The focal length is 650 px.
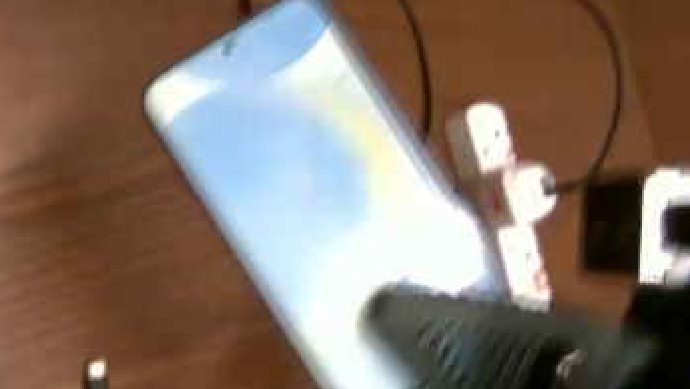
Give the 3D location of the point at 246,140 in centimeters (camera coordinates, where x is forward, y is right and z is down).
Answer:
(23.0, -3.6, -1.9)

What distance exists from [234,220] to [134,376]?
0.165 m

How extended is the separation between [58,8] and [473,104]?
370mm

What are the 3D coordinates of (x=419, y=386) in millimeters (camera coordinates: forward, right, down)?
(236, 25, 68)

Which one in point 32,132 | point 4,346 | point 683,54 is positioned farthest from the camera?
point 683,54

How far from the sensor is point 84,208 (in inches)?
13.24

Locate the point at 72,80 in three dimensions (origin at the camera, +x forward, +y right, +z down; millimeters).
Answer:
(342, -151, -63)

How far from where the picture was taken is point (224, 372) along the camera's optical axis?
382 millimetres

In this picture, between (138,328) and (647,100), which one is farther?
(647,100)

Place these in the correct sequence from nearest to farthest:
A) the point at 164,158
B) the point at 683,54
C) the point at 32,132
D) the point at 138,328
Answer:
the point at 32,132 < the point at 138,328 < the point at 164,158 < the point at 683,54

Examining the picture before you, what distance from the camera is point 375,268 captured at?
0.775 ft

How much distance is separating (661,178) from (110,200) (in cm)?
26.1

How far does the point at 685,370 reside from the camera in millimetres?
222

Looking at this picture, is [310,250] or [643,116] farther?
[643,116]

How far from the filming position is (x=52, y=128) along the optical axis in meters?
0.330

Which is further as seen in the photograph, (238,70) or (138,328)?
(138,328)

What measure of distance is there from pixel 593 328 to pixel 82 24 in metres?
0.296

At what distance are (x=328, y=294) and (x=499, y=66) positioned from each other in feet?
1.489

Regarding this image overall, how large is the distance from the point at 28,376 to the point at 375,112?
0.712 feet

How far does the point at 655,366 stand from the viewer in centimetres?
22.8

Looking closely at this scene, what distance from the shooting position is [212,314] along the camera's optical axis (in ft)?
1.255

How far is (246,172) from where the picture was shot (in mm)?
229

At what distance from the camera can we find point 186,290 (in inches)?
14.67
